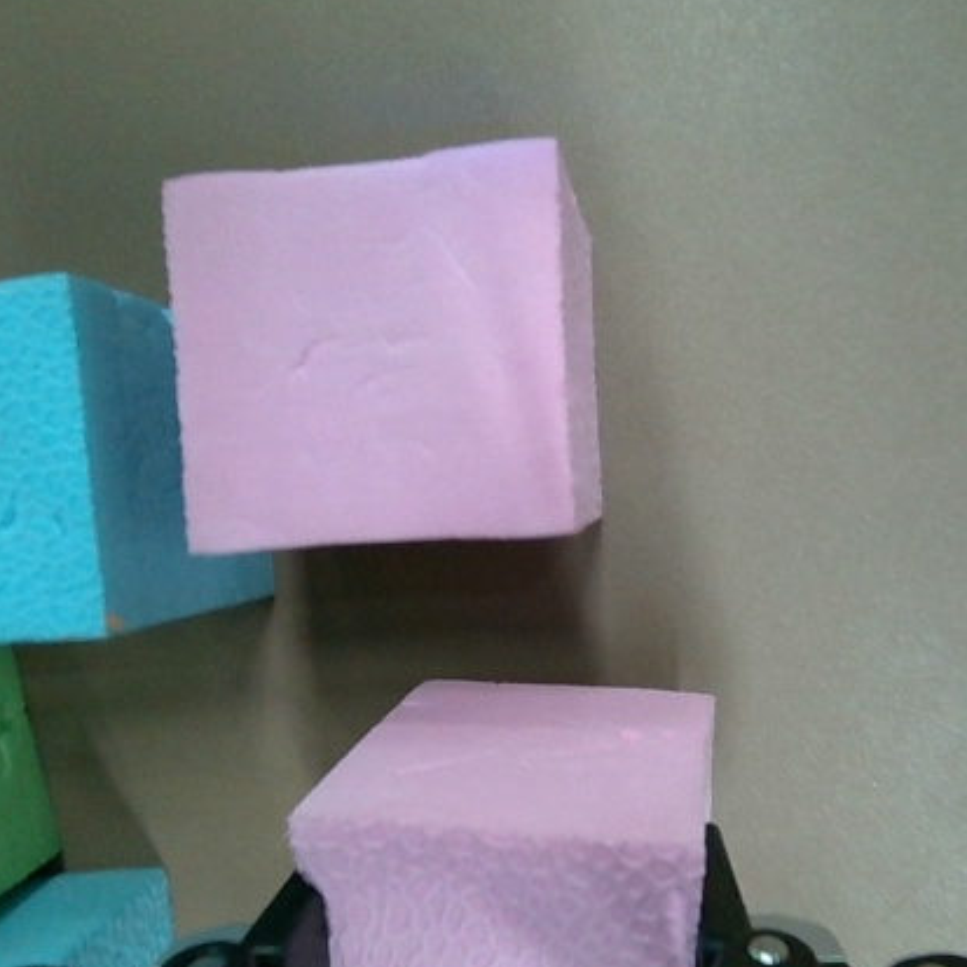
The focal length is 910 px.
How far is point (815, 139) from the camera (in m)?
0.186
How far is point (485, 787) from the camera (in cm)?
13.5
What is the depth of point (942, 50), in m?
0.182
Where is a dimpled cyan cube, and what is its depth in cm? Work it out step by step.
Pixel: (3, 481)
Endpoints: (21, 279), (50, 641)
Size in the image = √((50 − 21)² + (641 − 279)²) = 363 px
True size ≈ 5.7 cm
Distance from the camera = focal length × true size / size in the image = 910 × 5.7 / 363 = 14.3 cm
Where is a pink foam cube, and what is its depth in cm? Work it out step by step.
Pixel: (382, 321)
Endpoints: (371, 165), (400, 539)
Size in the image = √((400 − 371)² + (539 − 165)²) = 375 px
True size ≈ 5.6 cm
Distance from the camera = focal length × true size / size in the image = 910 × 5.6 / 375 = 13.6 cm
